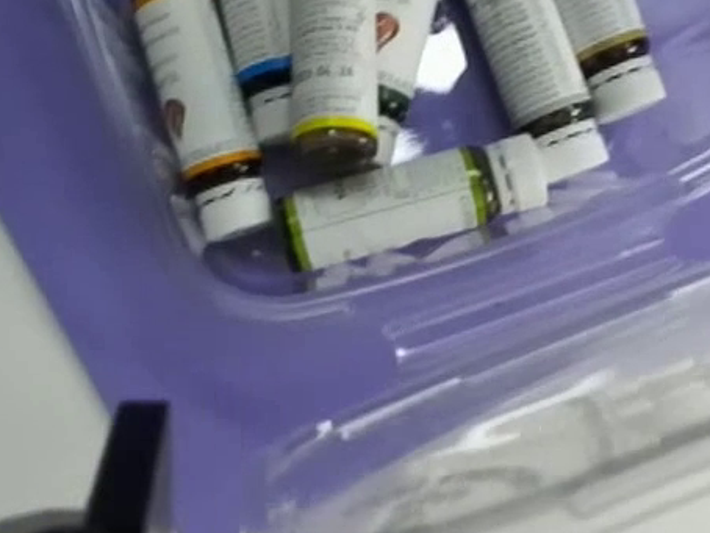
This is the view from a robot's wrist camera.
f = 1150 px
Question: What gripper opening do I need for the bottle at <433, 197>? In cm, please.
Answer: 2.3 centimetres.

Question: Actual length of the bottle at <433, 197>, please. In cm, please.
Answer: 7.8 centimetres.

